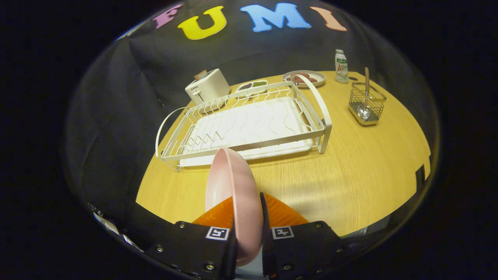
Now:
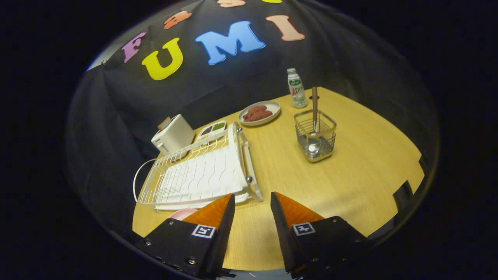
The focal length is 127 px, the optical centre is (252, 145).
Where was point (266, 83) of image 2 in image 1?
[309, 57]
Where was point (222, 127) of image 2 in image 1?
[264, 85]
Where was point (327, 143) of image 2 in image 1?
[374, 113]
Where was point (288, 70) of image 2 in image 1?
[337, 50]
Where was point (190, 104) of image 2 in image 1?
[229, 63]
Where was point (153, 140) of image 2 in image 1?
[188, 88]
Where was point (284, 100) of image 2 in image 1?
[327, 74]
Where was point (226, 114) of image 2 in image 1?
[265, 76]
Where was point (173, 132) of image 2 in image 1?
[213, 82]
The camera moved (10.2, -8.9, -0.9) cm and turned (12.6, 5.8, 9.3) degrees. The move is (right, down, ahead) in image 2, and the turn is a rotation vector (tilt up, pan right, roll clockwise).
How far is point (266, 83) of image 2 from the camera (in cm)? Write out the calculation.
Match in image 1: (309, 57)
Lens distortion: too large to triangulate
Depth ≈ 67.4 cm
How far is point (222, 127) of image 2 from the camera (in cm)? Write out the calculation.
Match in image 1: (264, 85)
Lens distortion: too large to triangulate
Depth ≈ 60.1 cm
